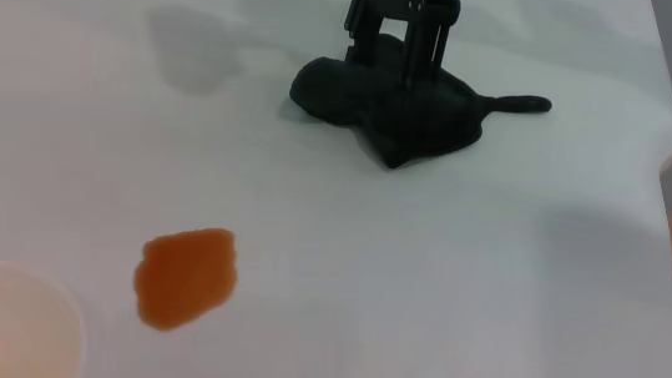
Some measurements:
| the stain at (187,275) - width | 44 millimeters. |
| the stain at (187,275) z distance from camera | 348 millimeters. |
